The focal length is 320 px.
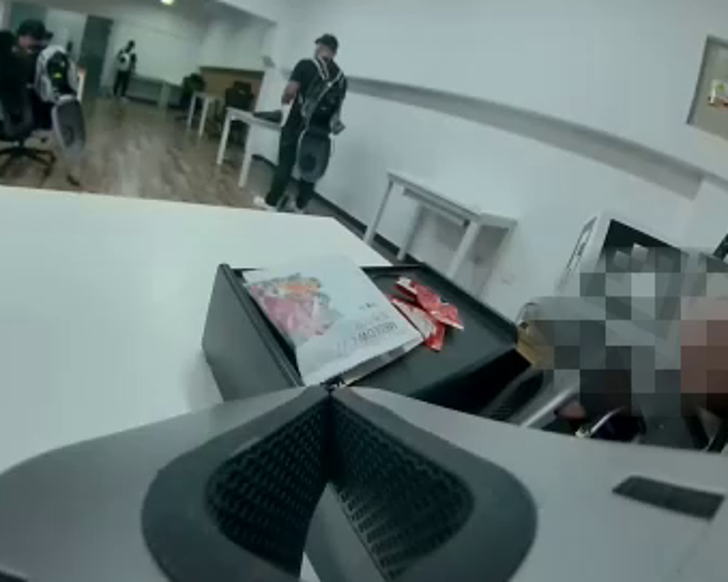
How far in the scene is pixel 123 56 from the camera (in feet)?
11.113

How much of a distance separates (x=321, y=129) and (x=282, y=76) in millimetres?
2250

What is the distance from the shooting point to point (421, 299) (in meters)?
0.281

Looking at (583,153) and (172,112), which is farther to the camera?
(172,112)

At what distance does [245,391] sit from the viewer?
197 mm

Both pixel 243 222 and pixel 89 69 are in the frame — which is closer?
pixel 243 222

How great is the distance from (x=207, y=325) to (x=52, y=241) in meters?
0.232

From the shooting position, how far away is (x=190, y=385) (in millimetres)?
223

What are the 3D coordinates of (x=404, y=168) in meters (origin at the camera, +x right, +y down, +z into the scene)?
(0.372, -1.054, 2.700)

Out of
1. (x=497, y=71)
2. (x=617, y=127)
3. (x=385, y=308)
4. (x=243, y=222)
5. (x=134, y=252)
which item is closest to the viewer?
(x=385, y=308)

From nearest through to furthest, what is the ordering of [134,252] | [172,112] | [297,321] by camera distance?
[297,321] < [134,252] < [172,112]

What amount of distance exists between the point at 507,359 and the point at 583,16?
248.6 centimetres

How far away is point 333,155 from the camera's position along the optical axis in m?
3.312

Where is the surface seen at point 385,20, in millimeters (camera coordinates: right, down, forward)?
(277, -2573, 2485)

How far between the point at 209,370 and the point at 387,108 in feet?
10.016

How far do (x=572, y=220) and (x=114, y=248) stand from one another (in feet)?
7.410

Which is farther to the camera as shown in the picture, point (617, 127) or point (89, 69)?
point (89, 69)

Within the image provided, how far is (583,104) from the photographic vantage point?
1.636 metres

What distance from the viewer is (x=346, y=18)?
281.0 centimetres

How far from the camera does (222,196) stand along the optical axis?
105.12 inches

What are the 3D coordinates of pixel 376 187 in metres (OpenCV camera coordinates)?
(0.133, -0.960, 2.951)

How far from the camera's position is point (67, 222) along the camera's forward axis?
0.984 feet

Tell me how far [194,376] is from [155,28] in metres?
5.969
